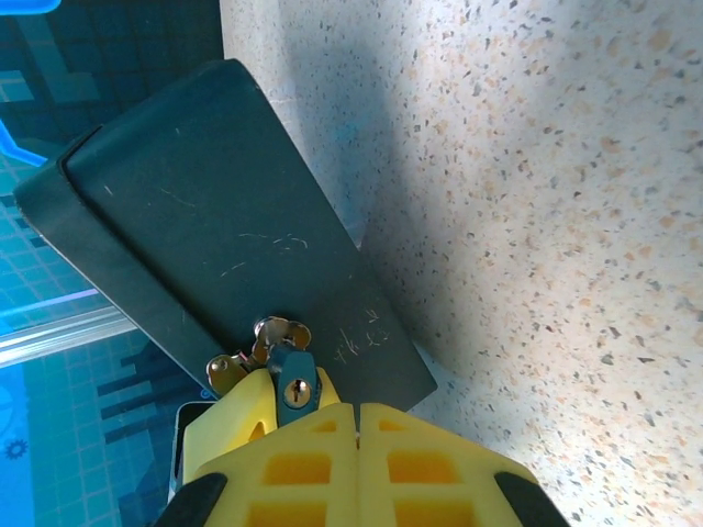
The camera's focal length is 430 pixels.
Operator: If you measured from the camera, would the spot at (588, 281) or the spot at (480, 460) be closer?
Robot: The spot at (480, 460)
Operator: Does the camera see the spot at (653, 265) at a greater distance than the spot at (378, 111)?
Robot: No
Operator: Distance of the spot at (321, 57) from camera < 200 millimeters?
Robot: No
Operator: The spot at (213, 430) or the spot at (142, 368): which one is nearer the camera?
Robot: The spot at (213, 430)
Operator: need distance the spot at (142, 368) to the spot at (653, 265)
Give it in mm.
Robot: 841 millimeters
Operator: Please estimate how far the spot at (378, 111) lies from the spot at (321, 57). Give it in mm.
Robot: 72 millimeters
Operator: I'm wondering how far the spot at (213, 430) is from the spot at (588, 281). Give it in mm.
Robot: 119 millimeters
